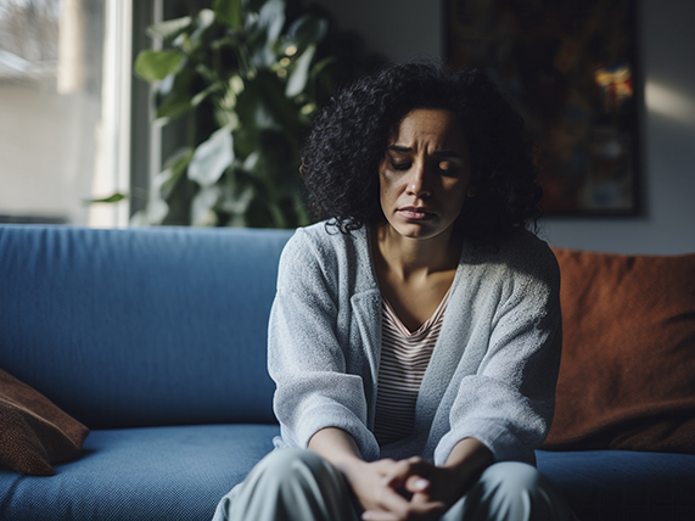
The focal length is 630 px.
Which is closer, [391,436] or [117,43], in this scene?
[391,436]

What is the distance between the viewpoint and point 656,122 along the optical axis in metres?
2.96

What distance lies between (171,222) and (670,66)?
2436 millimetres

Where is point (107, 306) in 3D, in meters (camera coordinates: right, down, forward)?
(-0.61, 0.12, 1.60)

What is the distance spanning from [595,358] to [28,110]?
1.98 meters

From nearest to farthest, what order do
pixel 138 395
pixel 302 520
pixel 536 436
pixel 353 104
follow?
pixel 302 520 < pixel 536 436 < pixel 353 104 < pixel 138 395

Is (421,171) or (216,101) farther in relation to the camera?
(216,101)

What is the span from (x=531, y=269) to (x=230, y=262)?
84cm

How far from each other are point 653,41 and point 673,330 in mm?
1981

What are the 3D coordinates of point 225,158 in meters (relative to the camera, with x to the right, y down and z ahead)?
(-0.46, -0.39, 2.39)

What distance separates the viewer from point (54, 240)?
64.2 inches

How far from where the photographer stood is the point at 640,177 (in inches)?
117

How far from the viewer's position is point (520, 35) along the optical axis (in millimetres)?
3024

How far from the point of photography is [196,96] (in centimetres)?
252

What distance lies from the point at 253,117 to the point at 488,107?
144cm

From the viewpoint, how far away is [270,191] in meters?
2.58

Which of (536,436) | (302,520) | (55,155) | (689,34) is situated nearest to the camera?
(302,520)

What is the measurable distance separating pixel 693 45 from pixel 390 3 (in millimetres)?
1444

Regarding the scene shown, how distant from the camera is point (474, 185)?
124cm

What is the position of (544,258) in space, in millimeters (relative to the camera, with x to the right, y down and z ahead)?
(394, -4, 1248)

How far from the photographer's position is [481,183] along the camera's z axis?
1243mm

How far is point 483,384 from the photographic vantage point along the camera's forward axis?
3.60ft

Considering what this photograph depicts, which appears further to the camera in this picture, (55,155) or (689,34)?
(689,34)
